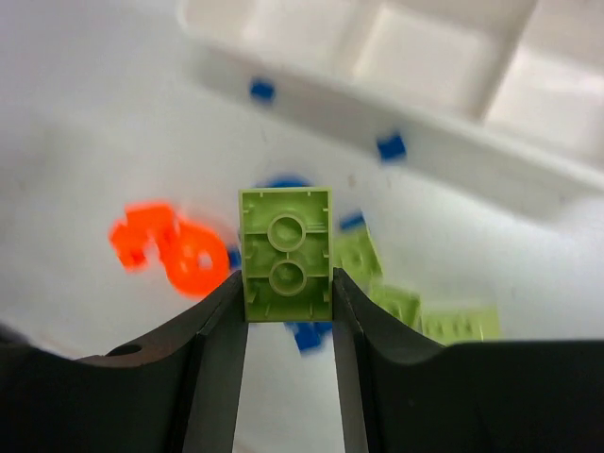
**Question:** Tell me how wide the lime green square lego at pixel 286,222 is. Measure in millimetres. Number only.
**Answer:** 32

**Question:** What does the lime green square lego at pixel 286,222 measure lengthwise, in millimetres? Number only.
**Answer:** 48

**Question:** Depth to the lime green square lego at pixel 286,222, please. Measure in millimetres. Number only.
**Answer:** 133

